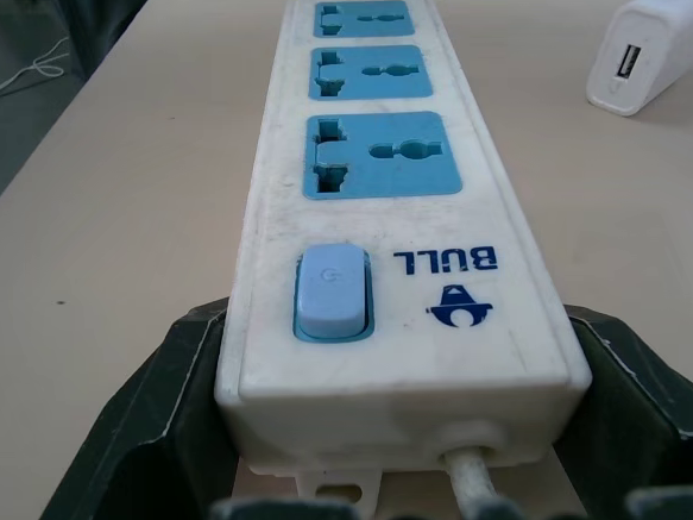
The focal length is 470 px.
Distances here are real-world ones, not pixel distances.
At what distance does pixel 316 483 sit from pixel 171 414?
34 mm

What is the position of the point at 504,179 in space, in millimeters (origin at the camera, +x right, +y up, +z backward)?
(32, 16, -94)

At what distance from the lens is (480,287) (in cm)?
7.4

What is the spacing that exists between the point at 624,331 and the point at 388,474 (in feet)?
0.174

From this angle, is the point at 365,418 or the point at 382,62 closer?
the point at 365,418

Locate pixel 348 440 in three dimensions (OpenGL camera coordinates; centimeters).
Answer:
(0.0, -2.8, -7.1)

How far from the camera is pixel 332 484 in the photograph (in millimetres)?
80

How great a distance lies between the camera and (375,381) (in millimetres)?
66

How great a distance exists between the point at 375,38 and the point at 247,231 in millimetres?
89

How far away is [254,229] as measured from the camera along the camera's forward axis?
8.6 centimetres

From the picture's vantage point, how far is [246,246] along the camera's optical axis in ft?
0.271

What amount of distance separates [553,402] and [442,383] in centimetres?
1.7

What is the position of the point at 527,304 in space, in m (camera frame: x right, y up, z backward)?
(0.028, -0.007, -0.073)

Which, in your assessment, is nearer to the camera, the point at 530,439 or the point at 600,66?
the point at 530,439

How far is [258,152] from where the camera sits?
106 millimetres

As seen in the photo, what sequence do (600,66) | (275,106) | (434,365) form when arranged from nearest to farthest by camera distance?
(434,365)
(275,106)
(600,66)

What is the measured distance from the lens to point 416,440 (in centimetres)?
7.1

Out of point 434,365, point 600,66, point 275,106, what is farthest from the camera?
point 600,66

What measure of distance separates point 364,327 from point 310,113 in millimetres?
64

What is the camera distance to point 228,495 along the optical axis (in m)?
0.068

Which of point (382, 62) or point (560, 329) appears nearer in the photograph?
point (560, 329)

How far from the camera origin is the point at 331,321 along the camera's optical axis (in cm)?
6.8
